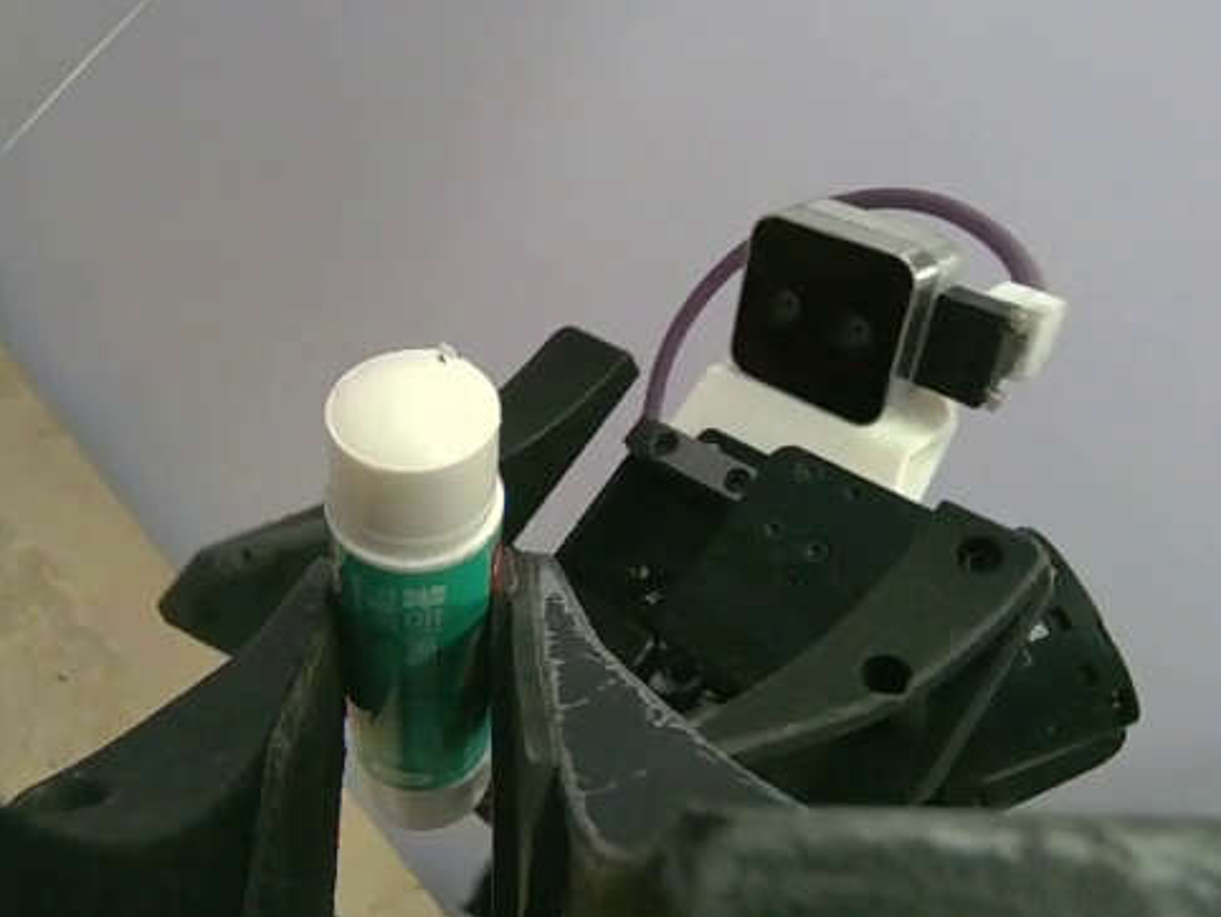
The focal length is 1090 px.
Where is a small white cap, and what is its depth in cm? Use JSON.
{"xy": [414, 406], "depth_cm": 10.9}
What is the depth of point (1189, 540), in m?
0.68
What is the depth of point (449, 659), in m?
0.12
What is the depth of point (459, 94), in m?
0.76
